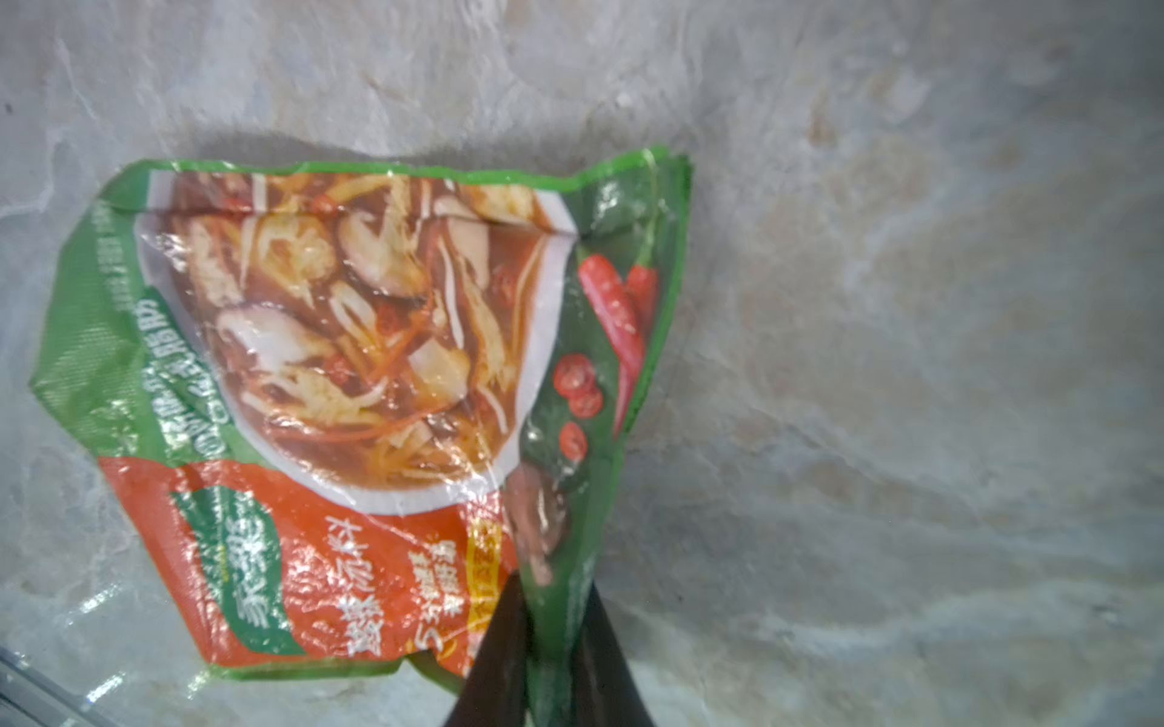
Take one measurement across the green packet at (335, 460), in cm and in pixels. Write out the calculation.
True span ≈ 12.2 cm
Opposite edges: (302, 676), (381, 164)
Apparent span = √((381 − 302)² + (676 − 164)²) = 518 px
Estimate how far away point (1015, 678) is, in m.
0.083
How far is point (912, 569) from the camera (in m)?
0.083
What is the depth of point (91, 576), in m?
0.158
